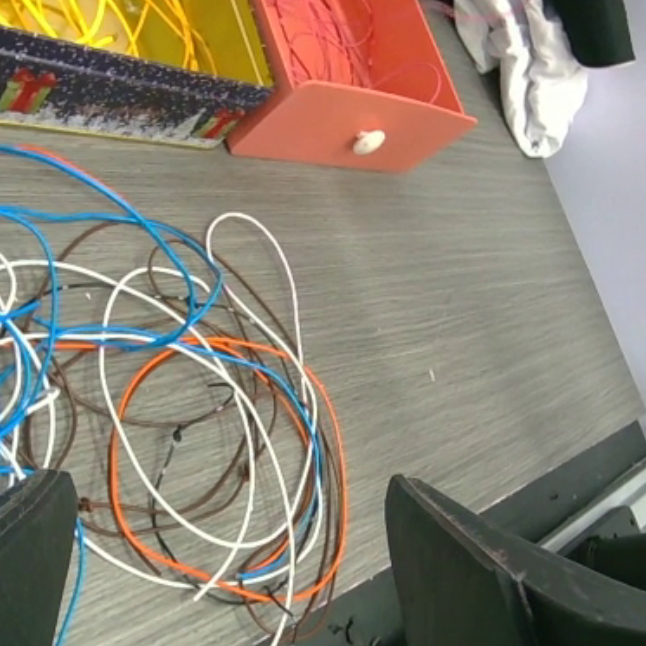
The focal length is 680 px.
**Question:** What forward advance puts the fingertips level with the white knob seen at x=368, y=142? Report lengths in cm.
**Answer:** About 31.9cm

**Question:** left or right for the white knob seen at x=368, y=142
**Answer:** Right

